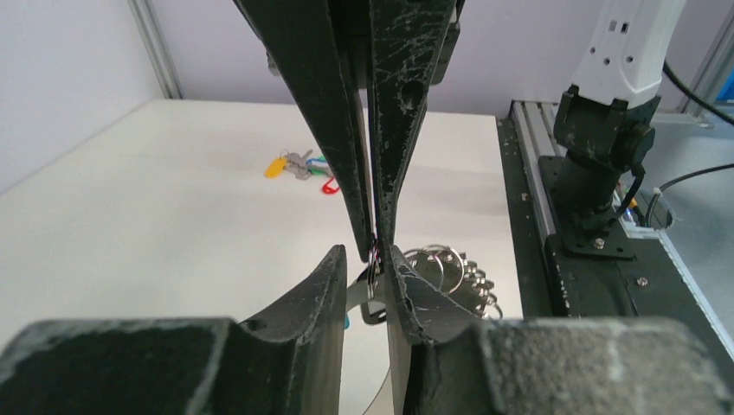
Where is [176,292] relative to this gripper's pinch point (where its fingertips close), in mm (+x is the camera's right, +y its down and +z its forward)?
(-196, 67, 230)

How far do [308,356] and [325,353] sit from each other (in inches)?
0.83

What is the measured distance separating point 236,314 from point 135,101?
59.1cm

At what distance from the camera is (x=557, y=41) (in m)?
0.64

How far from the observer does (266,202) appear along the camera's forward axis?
492 millimetres

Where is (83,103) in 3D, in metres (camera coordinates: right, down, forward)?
(-0.482, -0.181, 0.621)

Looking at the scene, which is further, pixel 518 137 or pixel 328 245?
pixel 518 137

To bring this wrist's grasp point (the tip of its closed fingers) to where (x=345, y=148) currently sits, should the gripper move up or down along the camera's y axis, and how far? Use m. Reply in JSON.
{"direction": "up", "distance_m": 0.038}

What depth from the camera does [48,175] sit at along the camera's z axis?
1.813 ft

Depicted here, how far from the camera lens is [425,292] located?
0.314ft

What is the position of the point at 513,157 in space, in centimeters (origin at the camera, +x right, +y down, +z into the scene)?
(22.3, -8.2, 57.9)

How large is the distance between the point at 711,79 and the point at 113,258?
0.94 metres

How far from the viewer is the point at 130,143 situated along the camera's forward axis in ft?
2.07

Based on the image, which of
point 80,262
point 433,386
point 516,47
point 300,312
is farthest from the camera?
point 516,47

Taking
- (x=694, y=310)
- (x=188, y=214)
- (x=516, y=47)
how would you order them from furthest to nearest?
(x=516, y=47), (x=188, y=214), (x=694, y=310)

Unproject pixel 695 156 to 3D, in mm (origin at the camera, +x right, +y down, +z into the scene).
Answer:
(489, -82, 555)

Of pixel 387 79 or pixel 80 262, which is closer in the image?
pixel 387 79

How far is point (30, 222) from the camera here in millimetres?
468

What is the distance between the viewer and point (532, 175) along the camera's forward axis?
20.49 inches

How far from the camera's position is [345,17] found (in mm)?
98

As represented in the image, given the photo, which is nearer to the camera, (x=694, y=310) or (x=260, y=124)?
(x=694, y=310)

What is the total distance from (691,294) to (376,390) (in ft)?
1.05

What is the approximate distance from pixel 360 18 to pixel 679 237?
0.49 metres

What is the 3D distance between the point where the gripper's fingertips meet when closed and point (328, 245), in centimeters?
28.3

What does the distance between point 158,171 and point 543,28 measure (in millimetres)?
669

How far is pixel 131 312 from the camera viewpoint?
14.18 inches

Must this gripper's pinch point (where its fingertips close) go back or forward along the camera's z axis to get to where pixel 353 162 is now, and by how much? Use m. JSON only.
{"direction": "back", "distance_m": 0.021}
